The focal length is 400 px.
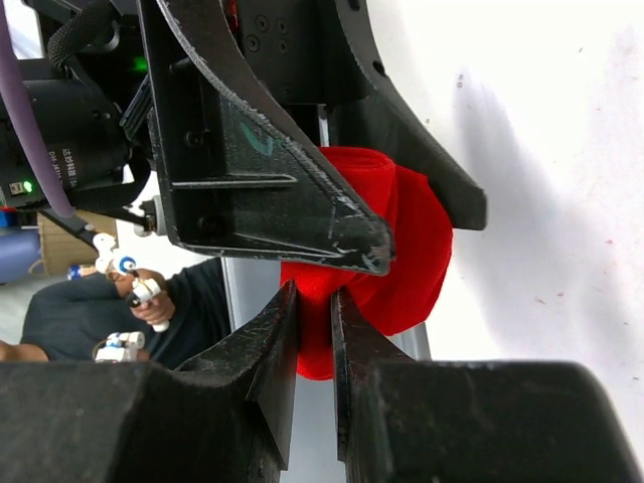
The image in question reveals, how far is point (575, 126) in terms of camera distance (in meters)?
0.22

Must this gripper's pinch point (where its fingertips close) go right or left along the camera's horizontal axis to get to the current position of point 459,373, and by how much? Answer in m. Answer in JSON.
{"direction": "right", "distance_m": 0.016}

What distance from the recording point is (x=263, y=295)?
668 mm

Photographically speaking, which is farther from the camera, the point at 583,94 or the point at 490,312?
the point at 490,312

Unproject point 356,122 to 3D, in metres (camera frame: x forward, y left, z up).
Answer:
(0.166, -0.011, 0.049)

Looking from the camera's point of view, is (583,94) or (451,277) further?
(451,277)

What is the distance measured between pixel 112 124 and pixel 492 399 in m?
0.21

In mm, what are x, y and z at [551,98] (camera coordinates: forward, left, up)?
(234, -132, 84)

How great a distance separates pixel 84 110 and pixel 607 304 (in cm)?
28.7

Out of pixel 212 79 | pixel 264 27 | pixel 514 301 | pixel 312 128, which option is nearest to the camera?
pixel 212 79

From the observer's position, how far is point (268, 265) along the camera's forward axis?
24.88 inches

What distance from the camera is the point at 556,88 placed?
9.06 inches

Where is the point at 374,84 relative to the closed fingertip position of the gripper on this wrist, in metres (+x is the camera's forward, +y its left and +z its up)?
(0.009, -0.023, 0.081)

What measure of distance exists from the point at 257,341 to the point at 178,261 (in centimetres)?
132.8

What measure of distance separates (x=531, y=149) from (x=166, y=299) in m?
1.06

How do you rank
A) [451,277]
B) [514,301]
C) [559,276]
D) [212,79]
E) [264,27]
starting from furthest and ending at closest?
[451,277]
[514,301]
[559,276]
[264,27]
[212,79]

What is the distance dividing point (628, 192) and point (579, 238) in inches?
1.40

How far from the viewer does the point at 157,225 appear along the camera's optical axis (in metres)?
1.03

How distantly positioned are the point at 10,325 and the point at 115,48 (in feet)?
8.06

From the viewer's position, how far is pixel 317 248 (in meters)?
0.12

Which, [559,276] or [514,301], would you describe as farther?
[514,301]

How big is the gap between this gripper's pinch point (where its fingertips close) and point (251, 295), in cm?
59.4

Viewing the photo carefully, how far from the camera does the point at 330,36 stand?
0.552 feet

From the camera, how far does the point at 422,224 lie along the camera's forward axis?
0.14m

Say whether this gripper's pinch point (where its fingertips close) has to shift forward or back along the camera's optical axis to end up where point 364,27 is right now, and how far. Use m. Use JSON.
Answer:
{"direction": "forward", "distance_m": 0.022}

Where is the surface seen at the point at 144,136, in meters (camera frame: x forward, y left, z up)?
(0.198, 0.094, 0.052)

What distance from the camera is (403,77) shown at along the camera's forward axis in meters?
0.34
